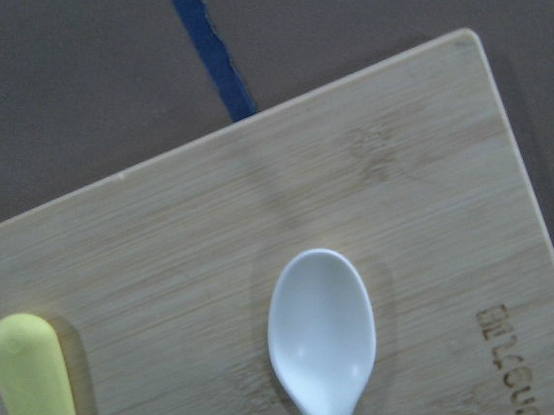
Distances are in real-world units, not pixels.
* **the point at (517, 263) ↔ the point at (39, 321) distance:** 0.157 m
* **distance from camera to the point at (318, 374):** 0.144 m
* **depth reading for the point at (446, 325):** 0.147 m
* **estimated 3D distance, the point at (230, 311) to the point at (18, 235):** 0.075 m
* **the point at (18, 235) depth estimate:** 0.149 m
* **the point at (517, 263) distance to camera:** 0.145 m
